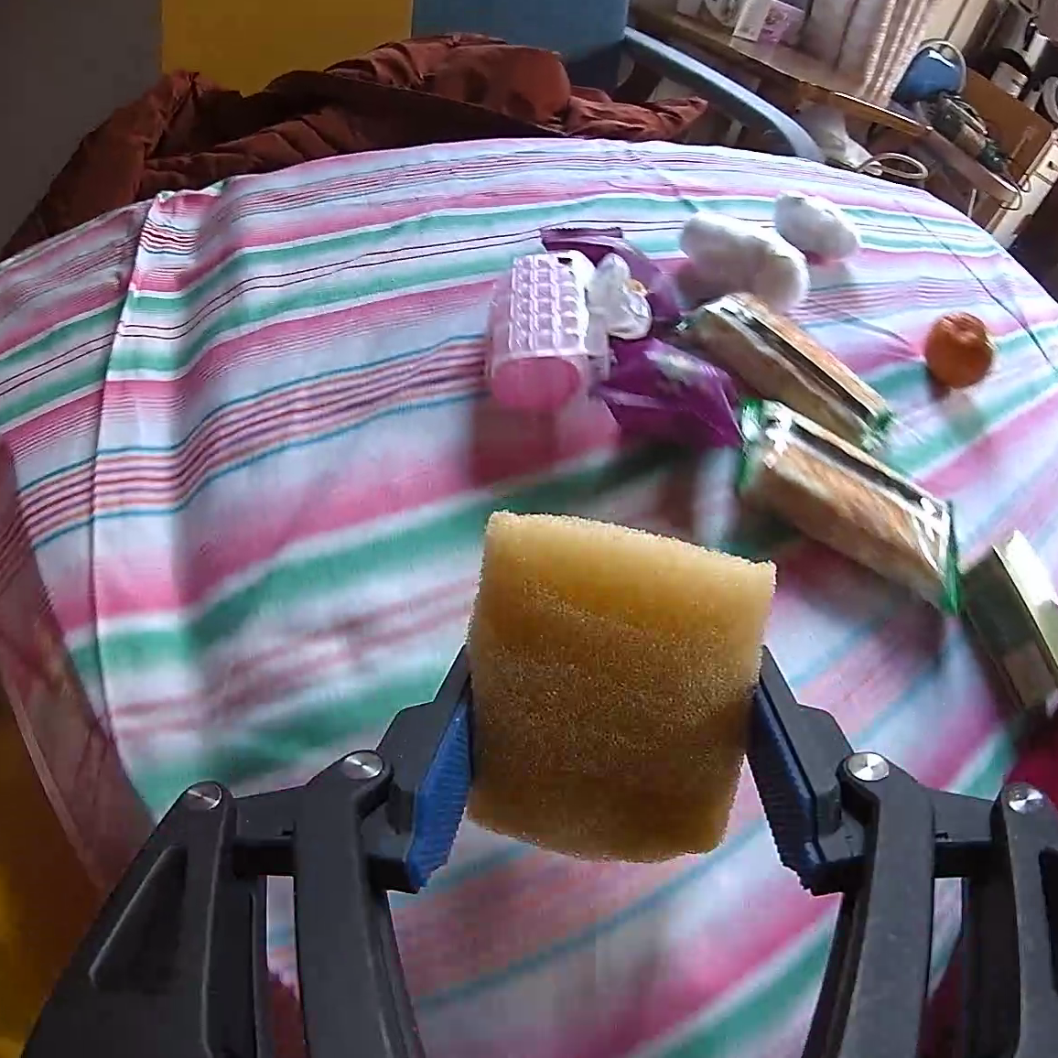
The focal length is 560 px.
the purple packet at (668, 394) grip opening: 47 millimetres
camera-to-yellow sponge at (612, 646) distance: 91 millimetres
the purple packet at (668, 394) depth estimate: 191 millimetres
